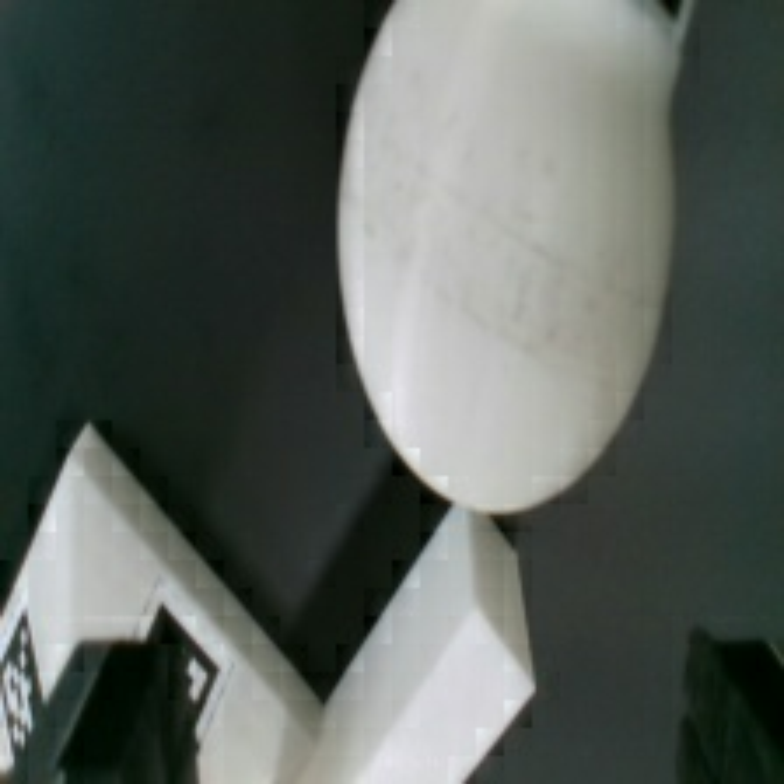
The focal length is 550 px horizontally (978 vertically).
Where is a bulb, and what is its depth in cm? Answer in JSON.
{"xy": [505, 225], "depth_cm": 7.8}
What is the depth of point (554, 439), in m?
0.088
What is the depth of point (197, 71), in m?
0.131
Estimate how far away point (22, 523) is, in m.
0.167
